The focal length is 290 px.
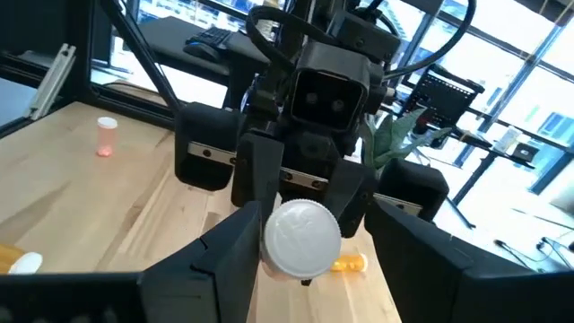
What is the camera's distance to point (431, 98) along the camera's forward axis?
2.27m

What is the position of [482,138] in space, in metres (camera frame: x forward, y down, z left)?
(2.591, -0.208, -1.706)

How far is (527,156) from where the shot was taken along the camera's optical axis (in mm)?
2596

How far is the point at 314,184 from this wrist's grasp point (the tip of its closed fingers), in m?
0.10

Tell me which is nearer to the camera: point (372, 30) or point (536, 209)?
point (372, 30)

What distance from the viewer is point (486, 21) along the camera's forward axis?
3186 mm

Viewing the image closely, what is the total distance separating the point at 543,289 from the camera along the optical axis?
4.1 centimetres

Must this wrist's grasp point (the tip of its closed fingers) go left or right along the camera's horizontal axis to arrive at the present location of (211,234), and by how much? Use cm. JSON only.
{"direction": "left", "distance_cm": 3.2}

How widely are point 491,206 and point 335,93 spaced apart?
4046 mm

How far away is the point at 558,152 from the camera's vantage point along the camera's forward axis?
3.75m

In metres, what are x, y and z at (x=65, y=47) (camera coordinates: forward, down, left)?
(0.531, -0.212, 0.420)

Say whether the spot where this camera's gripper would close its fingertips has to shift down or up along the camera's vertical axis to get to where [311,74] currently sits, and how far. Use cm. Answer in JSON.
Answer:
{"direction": "up", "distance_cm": 7.3}

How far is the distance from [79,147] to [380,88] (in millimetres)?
490

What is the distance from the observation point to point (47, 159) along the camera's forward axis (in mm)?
424

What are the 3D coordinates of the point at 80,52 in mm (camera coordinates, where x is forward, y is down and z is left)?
(544, -207, 403)

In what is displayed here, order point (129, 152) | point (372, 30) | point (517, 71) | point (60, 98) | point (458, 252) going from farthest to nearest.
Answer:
point (517, 71), point (60, 98), point (129, 152), point (372, 30), point (458, 252)

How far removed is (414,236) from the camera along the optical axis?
0.07 m

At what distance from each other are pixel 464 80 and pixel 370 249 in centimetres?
217.1

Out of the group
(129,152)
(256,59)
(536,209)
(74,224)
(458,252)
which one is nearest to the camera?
(458,252)

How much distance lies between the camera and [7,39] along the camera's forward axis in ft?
7.19

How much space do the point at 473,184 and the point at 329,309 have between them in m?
3.29

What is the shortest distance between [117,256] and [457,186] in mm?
3780

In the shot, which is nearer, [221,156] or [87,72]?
[221,156]

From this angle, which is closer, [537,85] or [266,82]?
[266,82]

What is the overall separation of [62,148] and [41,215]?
0.15 m

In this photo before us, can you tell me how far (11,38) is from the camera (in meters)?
2.19

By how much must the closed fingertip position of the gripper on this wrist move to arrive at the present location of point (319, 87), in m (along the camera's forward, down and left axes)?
(0.079, -0.067, -0.007)
